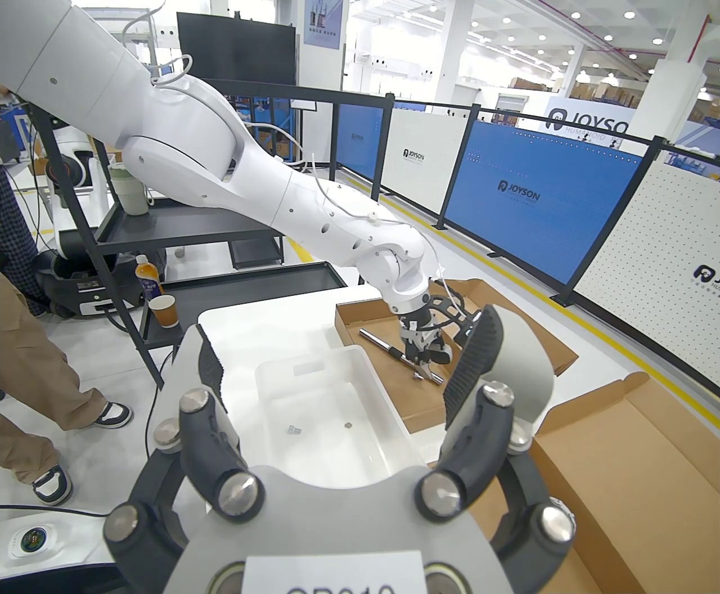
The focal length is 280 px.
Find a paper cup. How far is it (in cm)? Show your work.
Pixel: (161, 306)
Edges: (160, 295), (165, 327)
Span in pixels = sqrt((165 - 160)^2 + (327 - 295)^2) = 32 px
Actual span: about 9.7 cm
Depth = focal length * actual span / span in pixels = 280 * 9.7 / 32 = 84.9 cm
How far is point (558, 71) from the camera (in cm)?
383.7
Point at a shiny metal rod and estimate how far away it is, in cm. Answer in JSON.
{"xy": [363, 333], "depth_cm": 63.5}
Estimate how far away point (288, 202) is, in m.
0.34
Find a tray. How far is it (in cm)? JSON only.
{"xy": [203, 293], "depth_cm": 92.1}
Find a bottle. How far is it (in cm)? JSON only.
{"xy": [146, 271], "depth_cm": 79.0}
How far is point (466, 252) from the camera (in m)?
2.21
